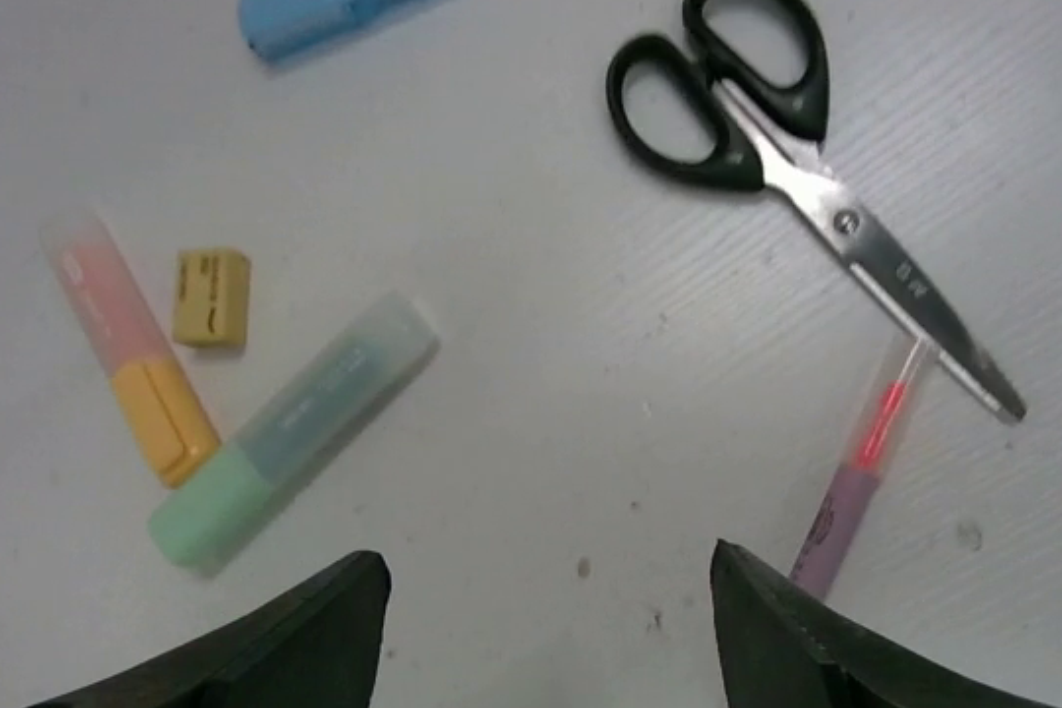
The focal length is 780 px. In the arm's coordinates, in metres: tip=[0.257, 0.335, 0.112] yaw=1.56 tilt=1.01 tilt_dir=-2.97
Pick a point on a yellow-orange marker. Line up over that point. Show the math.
Yellow-orange marker: at (168, 419)
Where the gripper would land: (644, 559)
Error right in the image ≈ -0.158 m
Error up in the image ≈ 0.048 m
Image right, in the arm's axes = (cos(yaw), sin(yaw)) = (cos(1.56), sin(1.56)) = (0.011, 1.000)
Image up, in the arm's axes = (-sin(yaw), cos(yaw)) = (-1.000, 0.011)
Move = error right · image right + error up · image up = -0.158 · (0.011, 1.000) + 0.048 · (-1.000, 0.011) = (-0.050, -0.157) m
New position = tip + move = (0.257, 0.335) + (-0.050, -0.157) = (0.207, 0.178) m
Length of the move = √((-0.050)² + (-0.157)²) = 0.165 m
Already lined up (within 0.02 m)? 0.165 ≥ 0.02, so no
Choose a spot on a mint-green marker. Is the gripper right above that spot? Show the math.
Mint-green marker: at (225, 502)
Where the gripper would land: (644, 559)
Error right in the image ≈ -0.134 m
Error up in the image ≈ 0.020 m
Image right, in the arm's axes = (cos(yaw), sin(yaw)) = (cos(1.56), sin(1.56)) = (0.011, 1.000)
Image up, in the arm's axes = (-sin(yaw), cos(yaw)) = (-1.000, 0.011)
Move = error right · image right + error up · image up = -0.134 · (0.011, 1.000) + 0.020 · (-1.000, 0.011) = (-0.021, -0.134) m
New position = tip + move = (0.257, 0.335) + (-0.021, -0.134) = (0.236, 0.201) m
Length of the move = √((-0.021)² + (-0.134)²) = 0.136 m
Lined up (within 0.02 m)? 0.136 ≥ 0.02, so no
